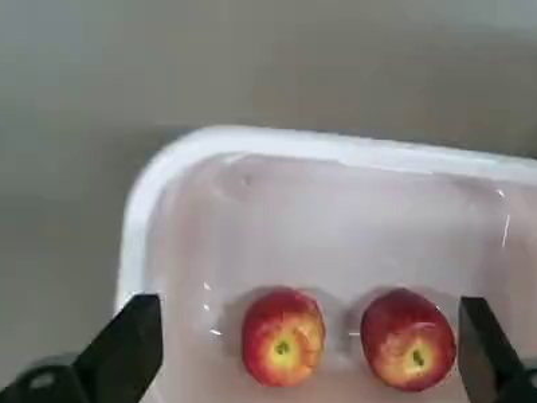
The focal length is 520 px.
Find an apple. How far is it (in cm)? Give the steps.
Pixel: (408, 337)
Edges: (384, 294), (429, 385)
Size in the image = sqrt((429 - 384)^2 + (385 - 294)^2) = 102 px
True size ≈ 7.9 cm
Distance from the camera = focal length * true size / size in the image = 520 * 7.9 / 102 = 40.3 cm
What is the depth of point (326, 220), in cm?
44.5
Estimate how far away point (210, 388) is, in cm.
39.2
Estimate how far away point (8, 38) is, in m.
0.396
